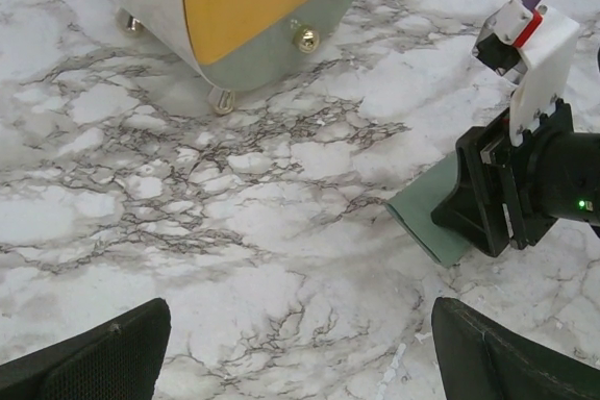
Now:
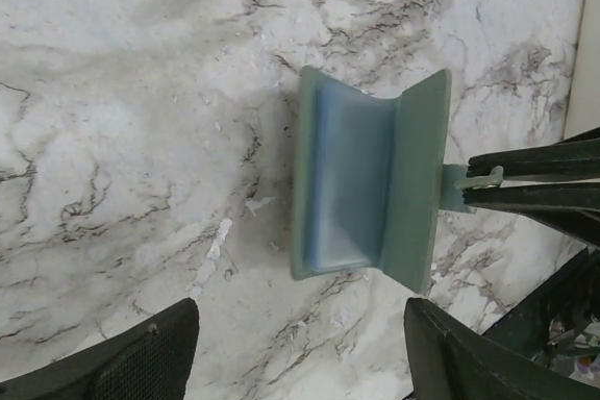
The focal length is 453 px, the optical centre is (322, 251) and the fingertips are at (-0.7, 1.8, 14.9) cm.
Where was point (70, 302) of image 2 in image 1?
[313, 380]
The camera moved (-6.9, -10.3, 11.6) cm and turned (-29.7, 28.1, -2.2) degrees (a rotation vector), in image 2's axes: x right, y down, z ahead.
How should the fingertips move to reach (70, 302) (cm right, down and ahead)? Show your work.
In image 1: (313, 380)
Lens distortion: small
Without the rotation = (313, 380) rotated by (29.7, -28.1, 2.2) degrees = (63, 130)
Disparity in y = 130 - 302 = -172 px
Pixels from centre = 130 - 251 = -121 px
Depth = (focal length · move down - pixels from centre · move ahead) / disparity = (453 · (-10.3) - (-121) · 11.6) / (-172) = (-4665.9 - (-1403.6)) / (-172) = -3262.3 / (-172) = 19.0 cm
Right of the camera = (x - centre x) · depth / focal length = (70 - 322) · 19.0 / 453 = -10.6 cm
Down from the camera = (y - centre y) · depth / focal length = (302 - 251) · 19.0 / 453 = 2.1 cm
Offset = (right, down, depth) - fingertips = (-10.6, 2.1, 19.0) - (-0.7, 1.8, 14.9) = (-9.9, 0.3, 4.1) cm
Between the fingers? no
